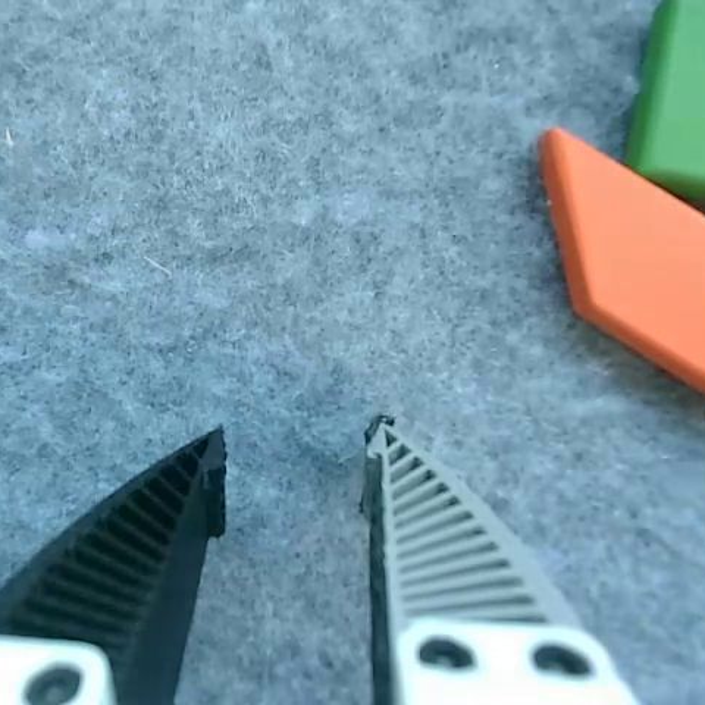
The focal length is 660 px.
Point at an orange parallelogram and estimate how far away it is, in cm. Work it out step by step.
Pixel: (642, 253)
Edge pixels: (599, 325), (676, 200)
Size in the image = sqrt((676 - 599)^2 + (325 - 200)^2) = 147 px
Actual size ≈ 2.5 cm
Distance = focal length * actual size / size in the image = 660 * 2.5 / 147 = 11.2 cm
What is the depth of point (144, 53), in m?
0.135
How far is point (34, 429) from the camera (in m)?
0.134
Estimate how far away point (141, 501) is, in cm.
10.6
